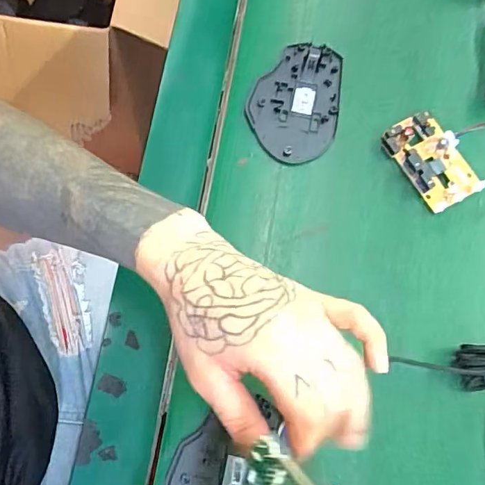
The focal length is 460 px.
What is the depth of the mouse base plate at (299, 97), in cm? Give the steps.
Opposite edges: (293, 44), (293, 166)
True size ≈ 10.0 cm
Size in pixels = 166 - 44 = 122 px
Distance from the camera = focal length × true size / size in pixels = 460 × 10.0 / 122 = 37.7 cm
